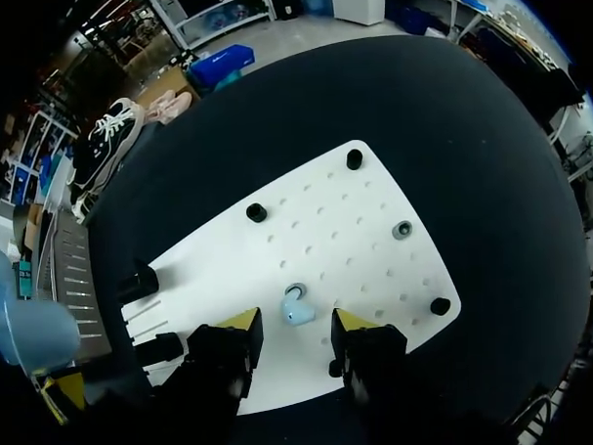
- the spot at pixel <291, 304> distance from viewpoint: 0.104 m
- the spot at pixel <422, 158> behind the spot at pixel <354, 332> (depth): 0.066 m
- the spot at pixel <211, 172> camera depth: 0.179 m
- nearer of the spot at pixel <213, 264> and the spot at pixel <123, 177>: The spot at pixel <213, 264>
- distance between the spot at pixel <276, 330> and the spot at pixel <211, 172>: 0.147 m
